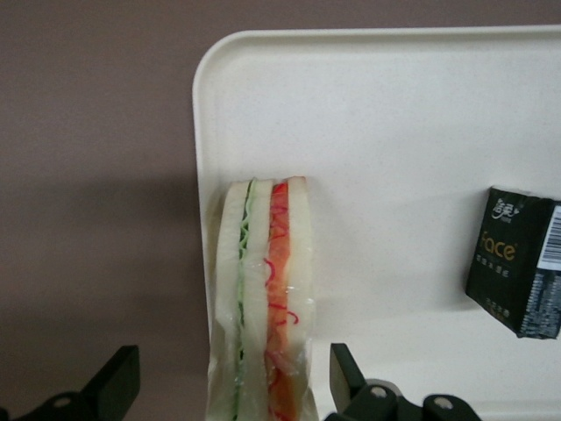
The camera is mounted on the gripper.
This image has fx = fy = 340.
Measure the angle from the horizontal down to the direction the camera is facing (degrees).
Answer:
~81 deg.
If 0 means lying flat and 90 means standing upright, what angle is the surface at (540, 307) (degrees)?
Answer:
~1 deg.
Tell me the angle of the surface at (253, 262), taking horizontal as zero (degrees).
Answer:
~41 deg.
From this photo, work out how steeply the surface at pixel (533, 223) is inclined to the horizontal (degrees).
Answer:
~88 deg.
